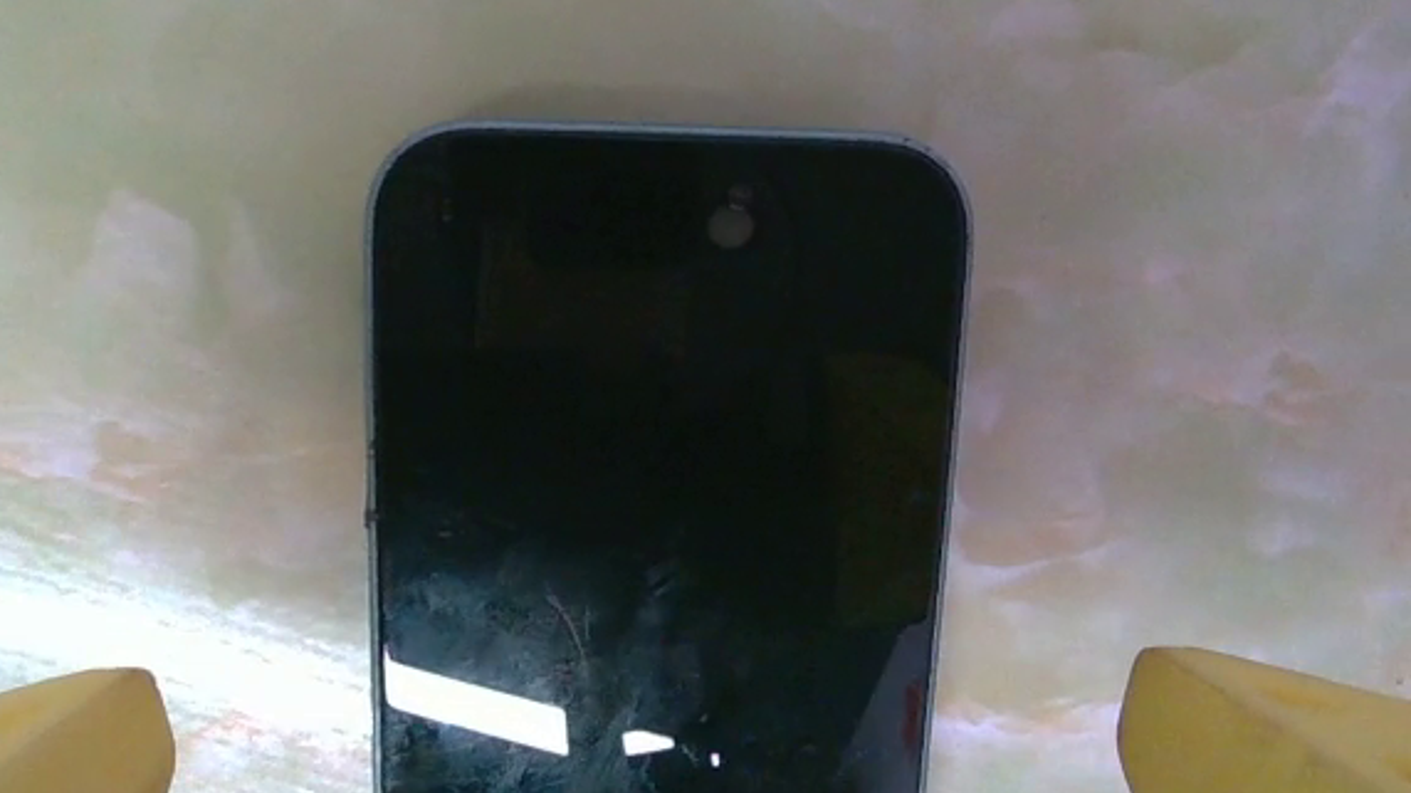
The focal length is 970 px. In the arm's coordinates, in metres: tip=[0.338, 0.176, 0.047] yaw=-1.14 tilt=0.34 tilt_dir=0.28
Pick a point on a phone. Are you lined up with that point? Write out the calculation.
Phone: pixel (665, 552)
Going straight down, the gripper lands at: (631, 596)
Offset right in the picture ≈ 0.005 m
Offset up in the picture ≈ 0.006 m
Picture right, in the arm's axes = (cos(yaw), sin(yaw)) = (cos(-1.14), sin(-1.14)) = (0.418, -0.909)
Picture up, in the arm's axes = (-sin(yaw), cos(yaw)) = (0.909, 0.418)
Move = offset right × picture right + offset up × picture up = 0.005 × (0.418, -0.909) + 0.006 × (0.909, 0.418) = (0.008, -0.002) m
New position = tip + move = (0.338, 0.176) + (0.008, -0.002) = (0.346, 0.174) m
Length of the move = √(0.008² + (-0.002)²) = 0.008 m
Lined up (within 0.02 m)? 0.008 < 0.02, so yes
